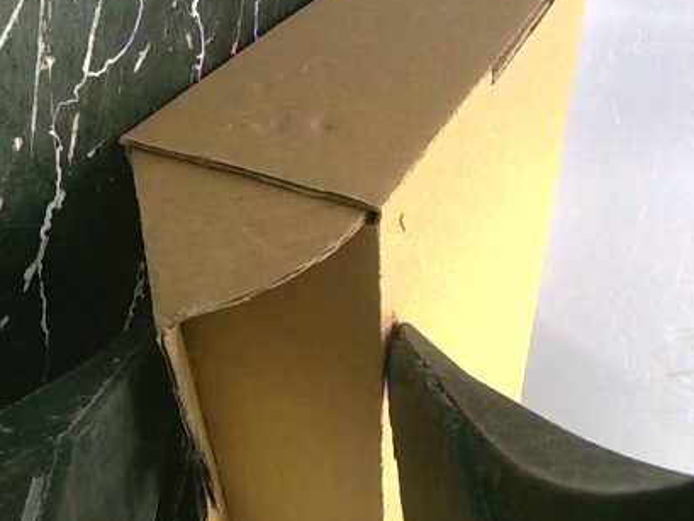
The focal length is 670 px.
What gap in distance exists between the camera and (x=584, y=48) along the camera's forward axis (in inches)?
28.43

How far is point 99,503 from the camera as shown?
83 millimetres

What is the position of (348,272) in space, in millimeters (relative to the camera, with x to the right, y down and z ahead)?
(0, 2, 119)

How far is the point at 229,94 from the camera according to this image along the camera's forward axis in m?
0.147

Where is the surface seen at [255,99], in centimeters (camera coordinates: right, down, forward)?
(-2.0, -3.5, 14.5)

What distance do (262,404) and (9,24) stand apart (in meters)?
0.089

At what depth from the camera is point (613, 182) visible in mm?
733

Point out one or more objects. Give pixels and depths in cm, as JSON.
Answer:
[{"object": "paper box", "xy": [348, 94], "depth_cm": 14.4}]

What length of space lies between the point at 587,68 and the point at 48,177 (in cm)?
70.3

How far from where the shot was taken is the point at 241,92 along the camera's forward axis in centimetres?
14.7

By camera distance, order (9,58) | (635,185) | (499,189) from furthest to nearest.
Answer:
(635,185), (499,189), (9,58)

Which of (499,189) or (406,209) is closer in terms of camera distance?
(406,209)

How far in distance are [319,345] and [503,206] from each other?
0.095 meters

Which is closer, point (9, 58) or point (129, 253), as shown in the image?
point (9, 58)

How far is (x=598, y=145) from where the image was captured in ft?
2.400

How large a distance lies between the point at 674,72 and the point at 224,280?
2.338 ft

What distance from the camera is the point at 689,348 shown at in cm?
73.5

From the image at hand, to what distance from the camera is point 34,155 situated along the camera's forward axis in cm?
11.7
